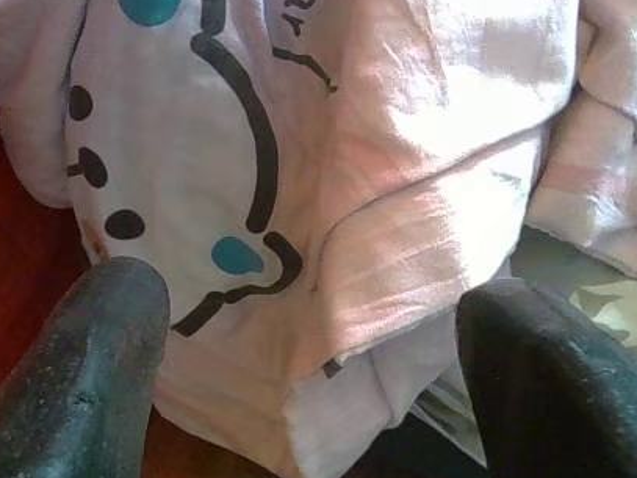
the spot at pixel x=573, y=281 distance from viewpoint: 29.5 centimeters.
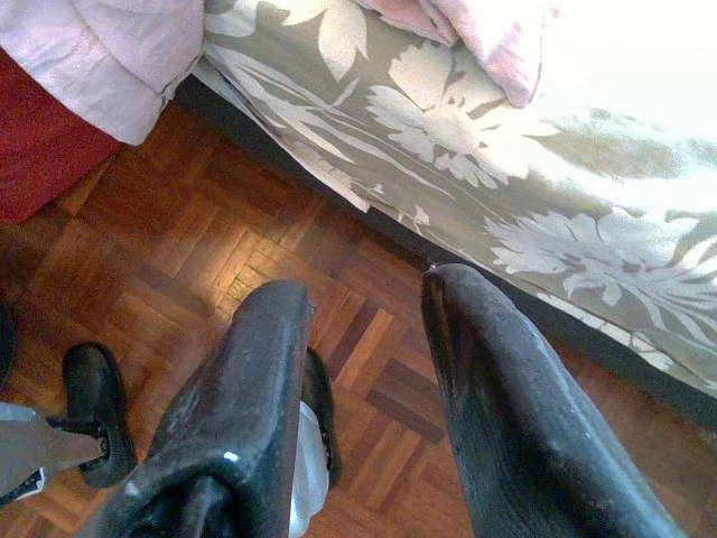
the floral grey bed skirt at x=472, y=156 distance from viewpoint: 27.8 centimeters.
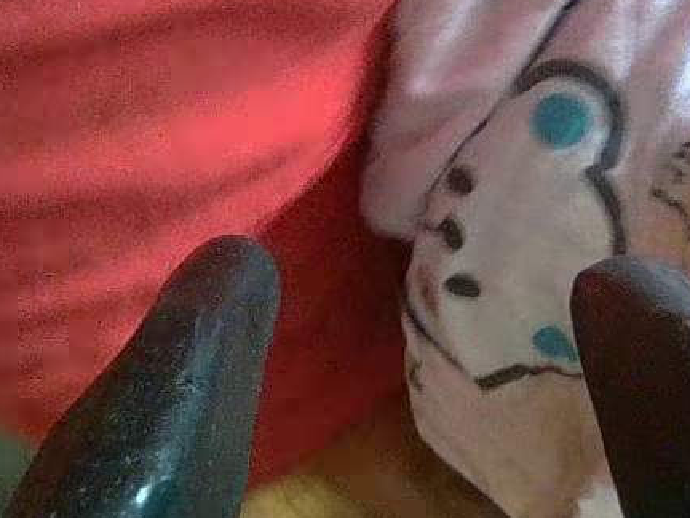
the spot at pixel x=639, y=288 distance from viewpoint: 8.5 centimeters.
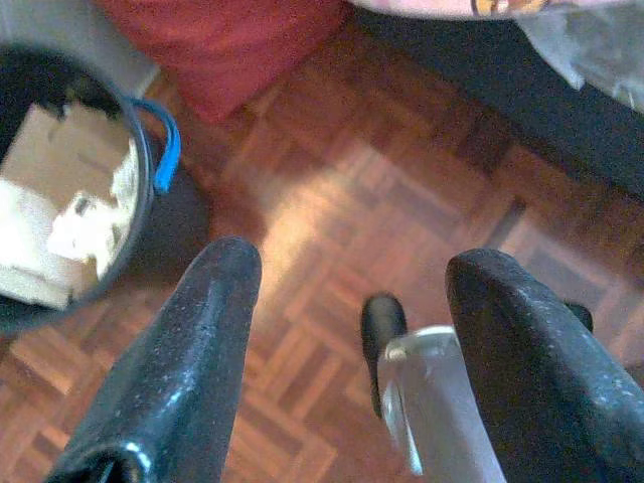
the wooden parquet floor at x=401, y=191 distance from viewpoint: 65.8 centimeters.
